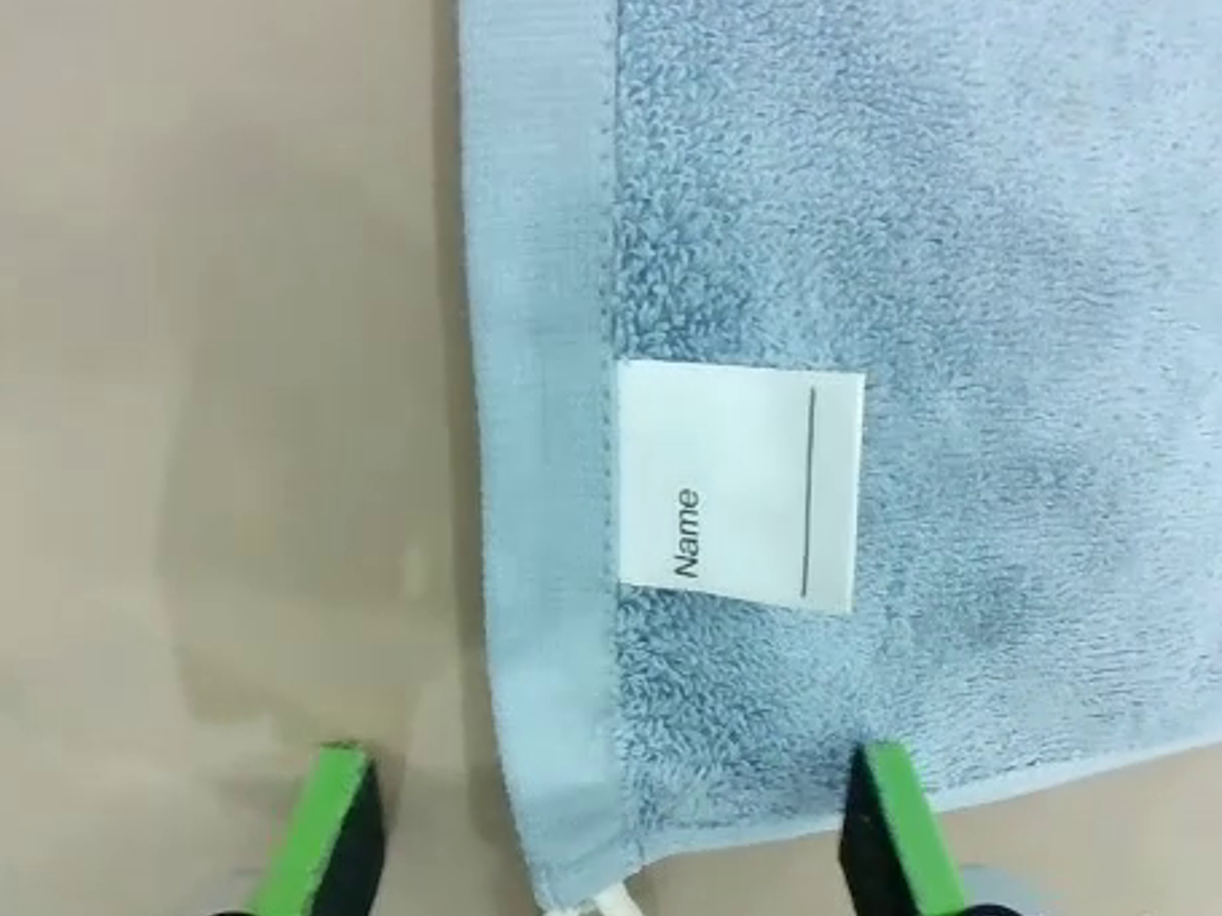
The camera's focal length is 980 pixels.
Determine whether the white label is narrower than 0.07 meters. Answer yes or no.
Answer: Yes
Looking at this photo, what's the depth of the towel?
Answer: 0.12 meters
